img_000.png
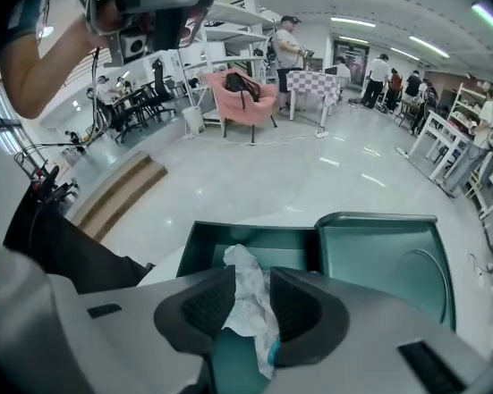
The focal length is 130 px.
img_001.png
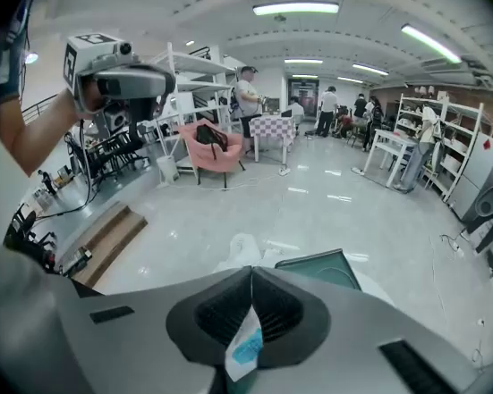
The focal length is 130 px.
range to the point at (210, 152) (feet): 5.4
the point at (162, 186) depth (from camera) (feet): 7.2
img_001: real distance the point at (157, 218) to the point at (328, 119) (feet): 17.7
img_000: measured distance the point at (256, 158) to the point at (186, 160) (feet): 3.1
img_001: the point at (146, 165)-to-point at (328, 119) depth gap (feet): 4.9
